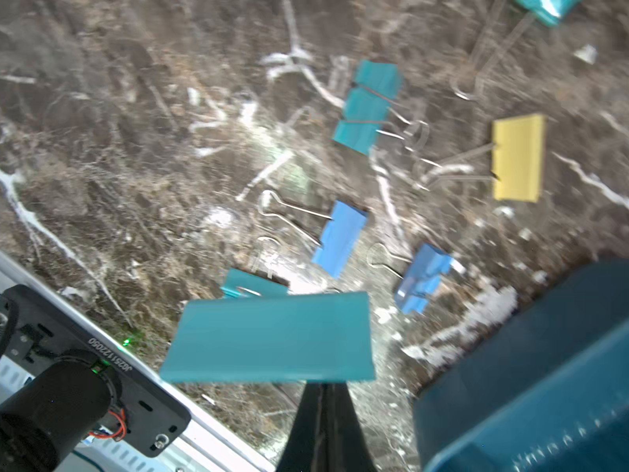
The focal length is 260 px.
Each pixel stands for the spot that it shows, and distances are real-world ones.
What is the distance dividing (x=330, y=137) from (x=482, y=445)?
307mm

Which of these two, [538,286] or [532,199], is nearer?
[532,199]

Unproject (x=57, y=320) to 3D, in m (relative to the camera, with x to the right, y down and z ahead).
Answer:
(-0.229, 0.071, 0.246)

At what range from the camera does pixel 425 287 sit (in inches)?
7.77

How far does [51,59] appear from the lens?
0.19 meters

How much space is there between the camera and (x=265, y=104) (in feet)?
0.62

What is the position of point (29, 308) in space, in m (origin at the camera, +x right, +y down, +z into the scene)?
(-0.250, 0.060, 0.243)

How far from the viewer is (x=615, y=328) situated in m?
0.14

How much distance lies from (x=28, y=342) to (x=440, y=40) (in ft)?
1.31

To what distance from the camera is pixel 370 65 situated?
6.55 inches

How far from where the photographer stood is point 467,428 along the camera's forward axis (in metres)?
0.17

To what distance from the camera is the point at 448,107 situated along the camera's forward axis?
17.7 centimetres

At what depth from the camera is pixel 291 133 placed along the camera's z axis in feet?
0.63

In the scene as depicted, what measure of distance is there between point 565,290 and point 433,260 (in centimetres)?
10.4

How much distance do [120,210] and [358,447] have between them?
24.0 cm

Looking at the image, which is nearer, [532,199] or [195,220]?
[532,199]

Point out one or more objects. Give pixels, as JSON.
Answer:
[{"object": "teal binder clip", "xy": [268, 339]}]

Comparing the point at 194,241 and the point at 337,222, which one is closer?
the point at 337,222
